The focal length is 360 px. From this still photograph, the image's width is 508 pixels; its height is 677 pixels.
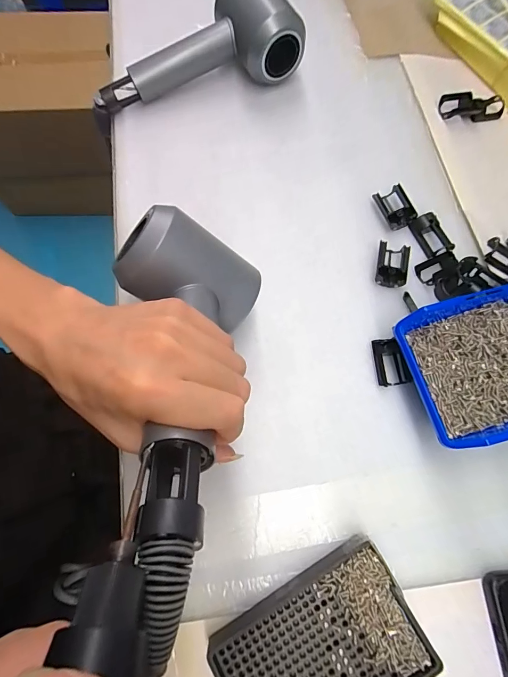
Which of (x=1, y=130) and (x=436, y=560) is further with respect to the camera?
(x=1, y=130)

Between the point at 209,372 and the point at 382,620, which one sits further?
the point at 382,620

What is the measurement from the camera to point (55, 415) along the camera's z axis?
417 millimetres

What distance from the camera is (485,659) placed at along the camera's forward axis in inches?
10.28

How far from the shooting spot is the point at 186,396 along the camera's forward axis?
0.169 m

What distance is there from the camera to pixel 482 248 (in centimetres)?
37.3

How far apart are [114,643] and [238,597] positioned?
203 millimetres

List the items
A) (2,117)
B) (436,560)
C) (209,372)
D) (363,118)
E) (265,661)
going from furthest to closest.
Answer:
(2,117)
(363,118)
(436,560)
(265,661)
(209,372)

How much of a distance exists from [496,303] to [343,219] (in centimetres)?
17.3

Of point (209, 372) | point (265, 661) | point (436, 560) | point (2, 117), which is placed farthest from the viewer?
point (2, 117)

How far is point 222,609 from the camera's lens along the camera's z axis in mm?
272

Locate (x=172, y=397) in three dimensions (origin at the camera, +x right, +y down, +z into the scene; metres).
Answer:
(-0.038, 0.027, 0.166)

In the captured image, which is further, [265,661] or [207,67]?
[207,67]

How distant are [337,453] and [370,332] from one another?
0.117m

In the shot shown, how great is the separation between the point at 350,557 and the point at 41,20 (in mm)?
1430

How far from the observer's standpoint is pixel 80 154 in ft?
3.437

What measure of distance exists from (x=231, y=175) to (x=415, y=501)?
388mm

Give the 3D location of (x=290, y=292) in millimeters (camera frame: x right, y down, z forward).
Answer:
(38, -48, 369)

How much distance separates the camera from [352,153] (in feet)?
1.363

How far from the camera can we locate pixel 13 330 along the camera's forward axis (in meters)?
0.208

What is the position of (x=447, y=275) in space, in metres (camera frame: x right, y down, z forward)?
(0.184, -0.059, 0.339)

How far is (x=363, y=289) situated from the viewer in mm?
360

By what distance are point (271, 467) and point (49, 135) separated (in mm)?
1101
